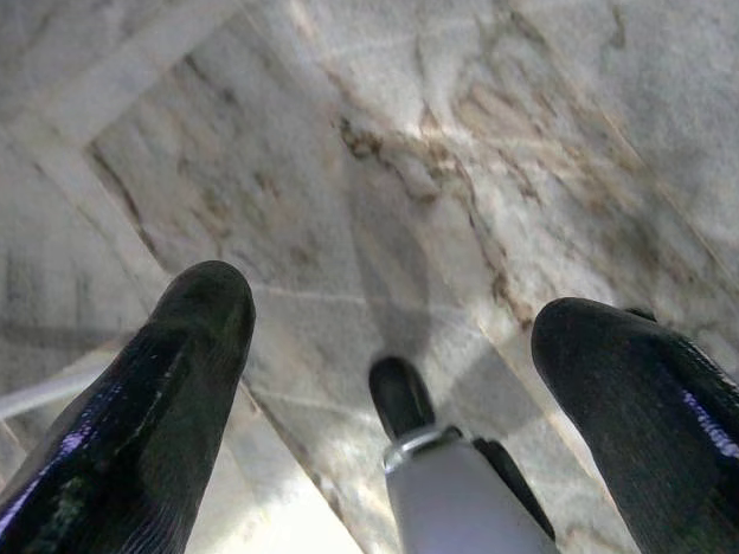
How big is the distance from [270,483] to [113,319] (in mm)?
313

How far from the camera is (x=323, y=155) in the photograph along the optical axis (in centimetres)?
67.3

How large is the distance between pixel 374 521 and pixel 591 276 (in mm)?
439

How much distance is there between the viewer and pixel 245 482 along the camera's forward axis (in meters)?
0.64

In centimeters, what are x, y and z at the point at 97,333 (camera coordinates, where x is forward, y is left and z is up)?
(66.7, 37.6, -7.8)

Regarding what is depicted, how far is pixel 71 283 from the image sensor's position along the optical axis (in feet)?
2.21

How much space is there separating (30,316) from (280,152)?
41.7cm

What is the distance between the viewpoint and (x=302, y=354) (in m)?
0.65

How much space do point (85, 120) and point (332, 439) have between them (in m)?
0.57

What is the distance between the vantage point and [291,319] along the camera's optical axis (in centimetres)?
65.7

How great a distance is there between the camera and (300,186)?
67.1 cm

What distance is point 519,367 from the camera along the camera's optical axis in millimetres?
646

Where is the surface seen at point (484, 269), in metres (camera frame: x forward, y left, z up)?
(0.656, -0.157, 0.009)

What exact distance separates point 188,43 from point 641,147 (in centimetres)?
65.4

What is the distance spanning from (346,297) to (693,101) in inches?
21.64

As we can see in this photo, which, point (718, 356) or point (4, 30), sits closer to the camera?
point (718, 356)

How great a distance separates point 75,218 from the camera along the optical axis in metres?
0.68

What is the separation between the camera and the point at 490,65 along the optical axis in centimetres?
67.5

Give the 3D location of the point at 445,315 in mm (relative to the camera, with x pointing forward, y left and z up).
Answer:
(653, -104, -53)

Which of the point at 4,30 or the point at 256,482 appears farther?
the point at 4,30
